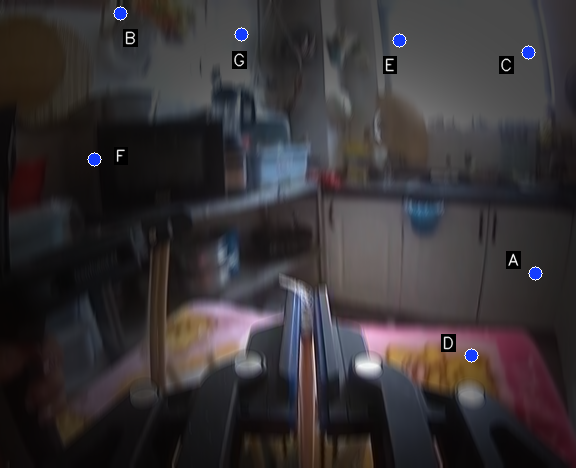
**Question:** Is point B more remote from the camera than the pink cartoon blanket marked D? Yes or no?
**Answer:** Yes.

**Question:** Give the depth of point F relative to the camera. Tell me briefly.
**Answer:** Maybe 78.2 centimetres.

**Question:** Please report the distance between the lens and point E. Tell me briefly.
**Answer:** It's 187.6 centimetres away.

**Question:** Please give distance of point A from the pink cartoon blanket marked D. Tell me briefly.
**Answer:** approx 100.1 centimetres

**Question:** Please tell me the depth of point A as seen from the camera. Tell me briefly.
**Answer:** Roughly 118.5 centimetres.

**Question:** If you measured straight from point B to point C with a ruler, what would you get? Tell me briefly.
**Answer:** Roughly 221.3 centimetres in a straight line.

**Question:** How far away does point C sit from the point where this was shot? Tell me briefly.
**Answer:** Estimated at 140.9 centimetres.

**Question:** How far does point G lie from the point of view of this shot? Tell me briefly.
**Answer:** The depth is 160.5 centimetres.

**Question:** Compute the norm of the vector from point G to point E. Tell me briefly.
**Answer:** approx 105.9 centimetres

